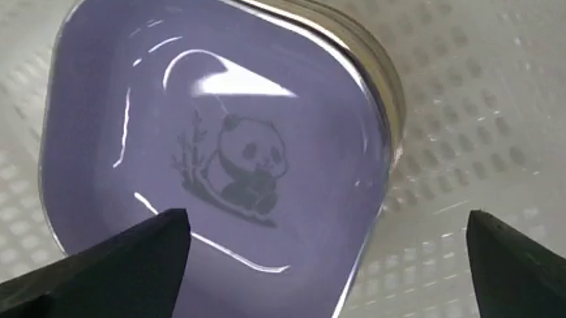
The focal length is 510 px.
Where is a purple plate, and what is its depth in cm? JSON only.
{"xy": [193, 101], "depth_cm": 22.2}
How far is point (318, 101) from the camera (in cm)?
20.3
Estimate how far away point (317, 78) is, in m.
0.196
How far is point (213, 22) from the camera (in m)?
0.194
